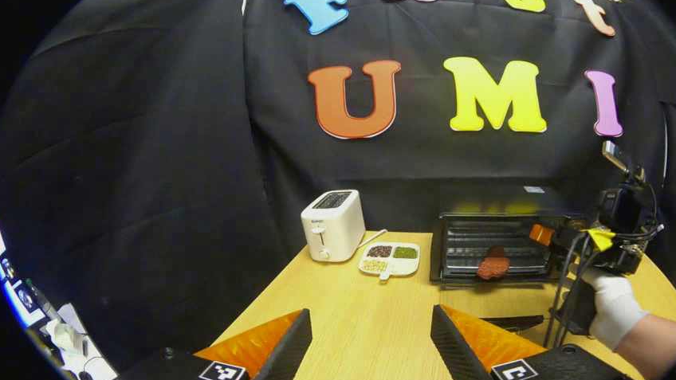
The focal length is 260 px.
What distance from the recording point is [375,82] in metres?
0.74

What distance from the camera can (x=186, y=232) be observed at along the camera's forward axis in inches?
26.16

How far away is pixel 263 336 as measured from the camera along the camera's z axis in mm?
104

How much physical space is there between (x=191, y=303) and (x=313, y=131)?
0.77 meters

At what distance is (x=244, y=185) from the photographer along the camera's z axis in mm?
824

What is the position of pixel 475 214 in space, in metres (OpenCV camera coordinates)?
(0.252, 0.049, 0.418)

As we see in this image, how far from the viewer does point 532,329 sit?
0.947ft

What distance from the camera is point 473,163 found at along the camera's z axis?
0.70 meters

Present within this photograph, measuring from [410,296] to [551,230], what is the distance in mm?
328

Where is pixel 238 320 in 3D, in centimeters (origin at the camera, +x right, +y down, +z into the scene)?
(-22.7, 31.1, 45.5)

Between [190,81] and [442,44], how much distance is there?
30.63 inches

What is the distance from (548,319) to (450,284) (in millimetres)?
240

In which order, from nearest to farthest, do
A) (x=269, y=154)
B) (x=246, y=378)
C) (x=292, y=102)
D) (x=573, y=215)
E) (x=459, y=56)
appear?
(x=246, y=378) < (x=573, y=215) < (x=459, y=56) < (x=292, y=102) < (x=269, y=154)

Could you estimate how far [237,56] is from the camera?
2.336ft

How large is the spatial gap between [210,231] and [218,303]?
0.30m

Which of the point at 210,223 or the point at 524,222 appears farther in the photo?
the point at 210,223

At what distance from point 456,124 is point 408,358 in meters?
0.71

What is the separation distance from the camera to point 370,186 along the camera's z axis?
0.82 m

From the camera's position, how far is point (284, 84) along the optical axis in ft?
2.55

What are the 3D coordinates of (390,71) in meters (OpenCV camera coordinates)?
(0.150, -0.429, 0.712)

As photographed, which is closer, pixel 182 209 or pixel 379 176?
pixel 182 209

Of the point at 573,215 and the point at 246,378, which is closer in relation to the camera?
the point at 246,378

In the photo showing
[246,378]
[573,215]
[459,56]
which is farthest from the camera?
[459,56]
